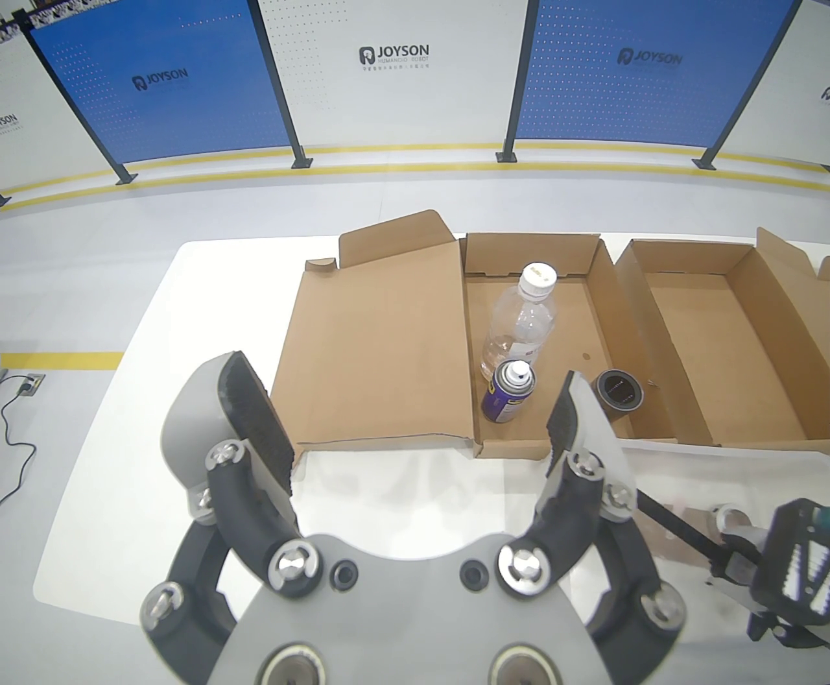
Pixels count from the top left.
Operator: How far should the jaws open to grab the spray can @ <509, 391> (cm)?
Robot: approximately 3.9 centimeters
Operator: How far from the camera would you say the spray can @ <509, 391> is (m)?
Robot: approximately 0.315 meters
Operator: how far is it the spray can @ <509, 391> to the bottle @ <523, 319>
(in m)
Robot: approximately 0.073 meters
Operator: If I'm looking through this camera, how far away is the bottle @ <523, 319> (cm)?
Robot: approximately 30.2 centimeters
